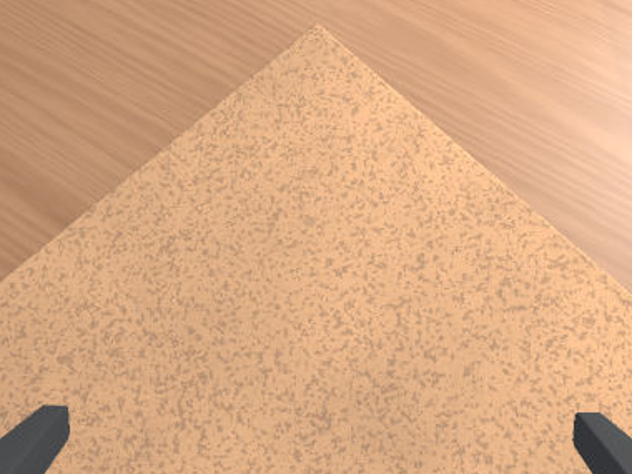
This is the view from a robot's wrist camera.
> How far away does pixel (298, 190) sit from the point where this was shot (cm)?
It's about 19.6 cm away.
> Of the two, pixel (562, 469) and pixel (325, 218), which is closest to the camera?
The closer one is pixel (562, 469).
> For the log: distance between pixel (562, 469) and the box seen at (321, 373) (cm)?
I get 6.3 cm.
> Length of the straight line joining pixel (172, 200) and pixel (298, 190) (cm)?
Roughly 3.7 cm in a straight line.
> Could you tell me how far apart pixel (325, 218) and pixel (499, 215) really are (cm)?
That's roughly 4.9 cm.
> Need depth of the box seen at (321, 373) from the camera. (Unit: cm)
Somewhere near 17.9 cm.
